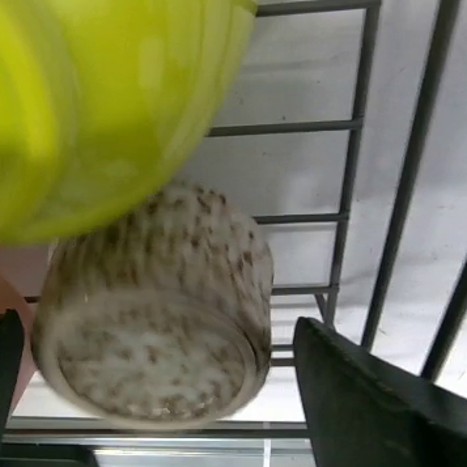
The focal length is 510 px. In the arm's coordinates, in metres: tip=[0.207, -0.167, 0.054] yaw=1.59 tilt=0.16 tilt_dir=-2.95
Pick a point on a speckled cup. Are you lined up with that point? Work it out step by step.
Speckled cup: at (151, 327)
Going straight down, the gripper lands at: (157, 325)
Gap right in the image ≈ -0.001 m
Gap up in the image ≈ 0.017 m
Image right, in the arm's axes = (cos(yaw), sin(yaw)) = (cos(1.59), sin(1.59)) = (-0.019, 1.000)
Image up, in the arm's axes = (-sin(yaw), cos(yaw)) = (-1.000, -0.019)
Move = gap right * image right + gap up * image up = -0.001 * (-0.019, 1.000) + 0.017 * (-1.000, -0.019) = (-0.017, -0.001) m
New position = tip + move = (0.207, -0.167) + (-0.017, -0.001) = (0.190, -0.168) m
Length of the move = sqrt((-0.017)^2 + (-0.001)^2) = 0.017 m
Lined up (within 0.02 m)? 0.017 < 0.02, so yes
